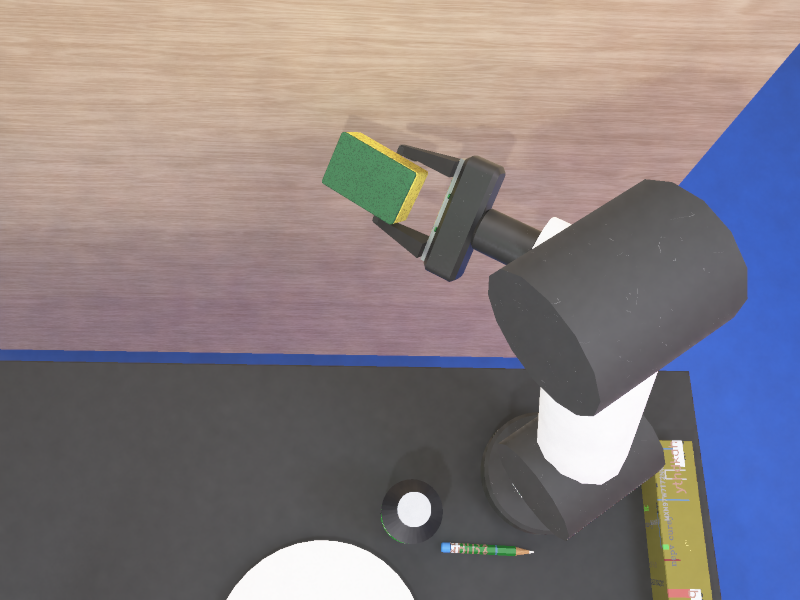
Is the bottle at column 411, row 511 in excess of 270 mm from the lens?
Yes.
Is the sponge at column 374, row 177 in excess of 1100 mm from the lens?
No.
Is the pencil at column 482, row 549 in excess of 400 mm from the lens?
Yes.
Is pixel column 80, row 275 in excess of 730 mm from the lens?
Yes.
